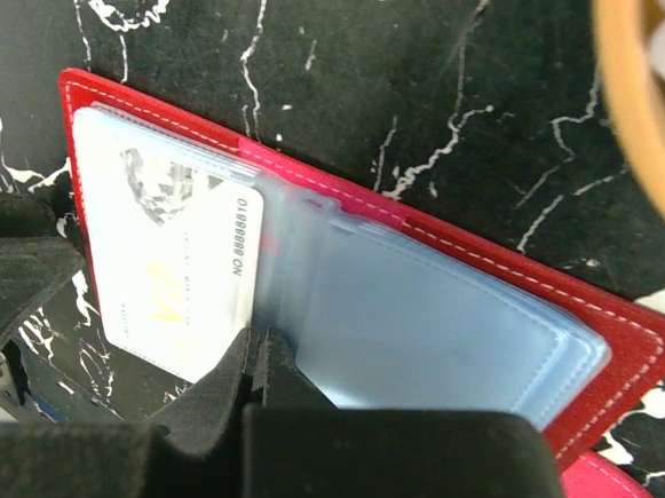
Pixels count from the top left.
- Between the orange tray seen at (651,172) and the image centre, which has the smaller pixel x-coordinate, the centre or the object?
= the centre
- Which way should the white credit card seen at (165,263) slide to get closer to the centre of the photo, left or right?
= right
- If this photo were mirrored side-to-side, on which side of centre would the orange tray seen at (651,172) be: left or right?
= left
